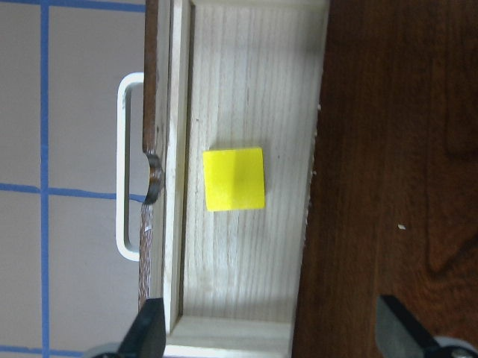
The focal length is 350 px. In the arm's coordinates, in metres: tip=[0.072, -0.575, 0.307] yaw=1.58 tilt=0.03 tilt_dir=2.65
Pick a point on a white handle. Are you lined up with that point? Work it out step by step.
White handle: at (135, 78)
Going straight down, the gripper lands at: (252, 222)
Offset right in the image ~ -0.097 m
Offset up in the image ~ 0.133 m
Image right, in the arm's axes = (cos(yaw), sin(yaw)) = (cos(1.58), sin(1.58)) = (-0.009, 1.000)
Image up, in the arm's axes = (-sin(yaw), cos(yaw)) = (-1.000, -0.009)
Move = offset right * image right + offset up * image up = -0.097 * (-0.009, 1.000) + 0.133 * (-1.000, -0.009) = (-0.132, -0.098) m
Target = tip + move = (0.072, -0.575) + (-0.132, -0.098) = (-0.060, -0.673) m
Distance to move = sqrt((-0.132)**2 + (-0.098)**2) = 0.164 m
Lined up (within 0.02 m)? 0.164 >= 0.02, so no
